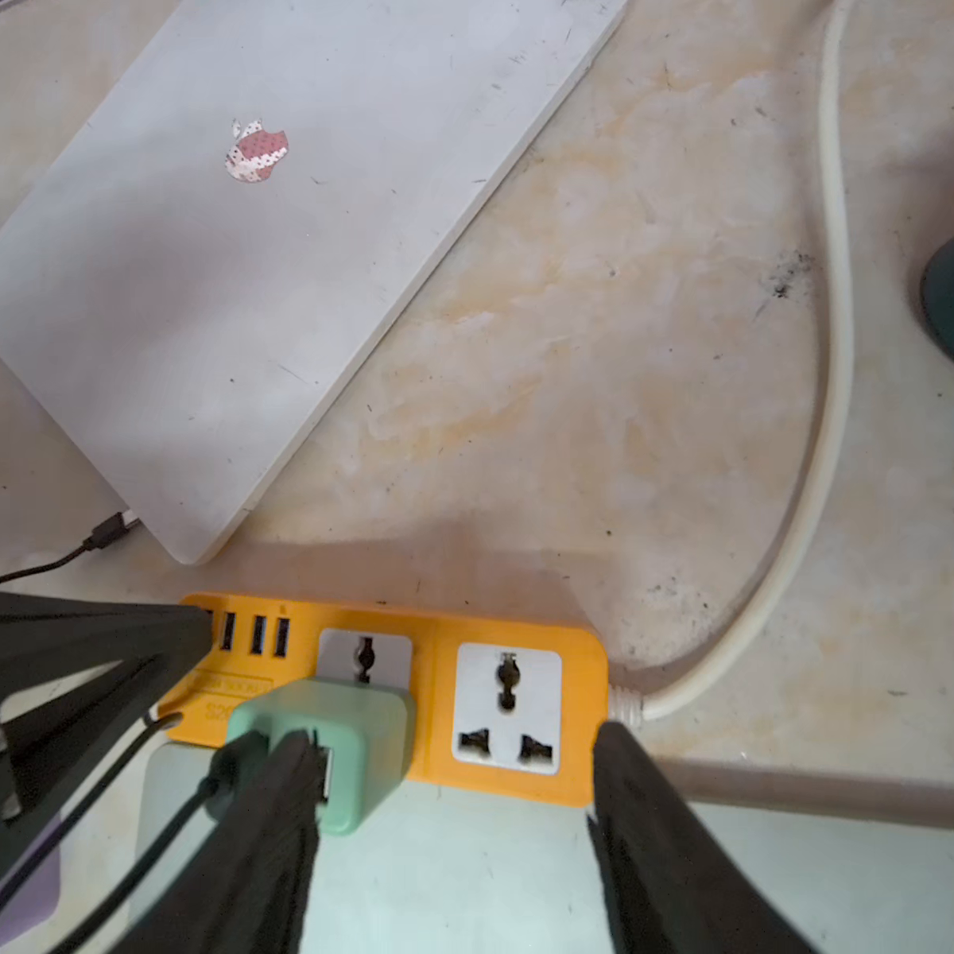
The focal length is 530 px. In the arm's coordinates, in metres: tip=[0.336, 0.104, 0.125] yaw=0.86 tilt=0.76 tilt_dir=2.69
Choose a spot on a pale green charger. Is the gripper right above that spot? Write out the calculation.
Pale green charger: at (340, 718)
Spot straight below the gripper: (510, 710)
Gap right in the image ~ -0.039 m
Gap up in the image ~ 0.002 m
Image right, in the arm's axes = (cos(yaw), sin(yaw)) = (cos(0.86), sin(0.86)) = (0.652, 0.758)
Image up, in the arm's axes = (-sin(yaw), cos(yaw)) = (-0.758, 0.652)
Move = gap right * image right + gap up * image up = -0.039 * (0.652, 0.758) + 0.002 * (-0.758, 0.652) = (-0.027, -0.028) m
Target = tip + move = (0.336, 0.104) + (-0.027, -0.028) = (0.309, 0.076) m
Length of the move = sqrt((-0.027)**2 + (-0.028)**2) = 0.039 m
Lined up (within 0.02 m)? 0.039 >= 0.02, so no
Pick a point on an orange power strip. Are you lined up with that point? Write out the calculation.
Orange power strip: at (432, 661)
Spot straight below the gripper: (510, 710)
Gap right in the image ~ -0.025 m
Gap up in the image ~ 0.014 m
Image right, in the arm's axes = (cos(yaw), sin(yaw)) = (cos(0.86), sin(0.86)) = (0.652, 0.758)
Image up, in the arm's axes = (-sin(yaw), cos(yaw)) = (-0.758, 0.652)
Move = gap right * image right + gap up * image up = -0.025 * (0.652, 0.758) + 0.014 * (-0.758, 0.652) = (-0.027, -0.010) m
Target = tip + move = (0.336, 0.104) + (-0.027, -0.010) = (0.309, 0.094) m
Length of the move = sqrt((-0.027)**2 + (-0.010)**2) = 0.029 m
Lined up (within 0.02 m)? 0.029 >= 0.02, so no
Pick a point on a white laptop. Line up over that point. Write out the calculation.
White laptop: at (258, 288)
Spot straight below the gripper: (510, 710)
Gap right in the image ~ -0.111 m
Gap up in the image ~ 0.161 m
Image right, in the arm's axes = (cos(yaw), sin(yaw)) = (cos(0.86), sin(0.86)) = (0.652, 0.758)
Image up, in the arm's axes = (-sin(yaw), cos(yaw)) = (-0.758, 0.652)
Move = gap right * image right + gap up * image up = -0.111 * (0.652, 0.758) + 0.161 * (-0.758, 0.652) = (-0.194, 0.021) m
Target = tip + move = (0.336, 0.104) + (-0.194, 0.021) = (0.142, 0.125) m
Length of the move = sqrt((-0.194)**2 + 0.021**2) = 0.195 m
Lined up to begin with (within 0.02 m)? 0.195 >= 0.02, so no
